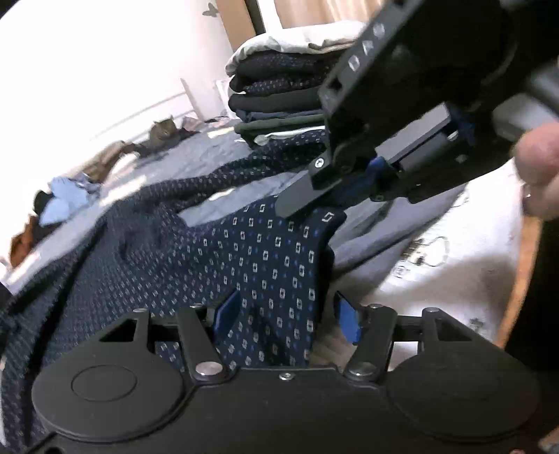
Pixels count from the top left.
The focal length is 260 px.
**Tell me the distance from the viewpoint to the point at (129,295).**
approximately 9.2in

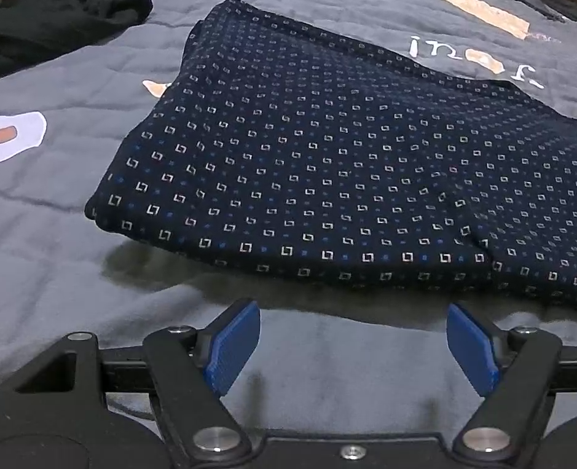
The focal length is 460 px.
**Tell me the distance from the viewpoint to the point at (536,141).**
approximately 11.6in

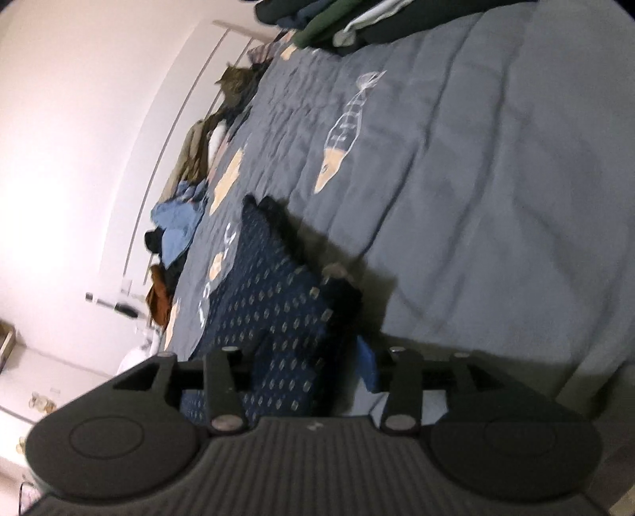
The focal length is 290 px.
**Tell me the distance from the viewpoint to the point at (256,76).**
approximately 40.3in

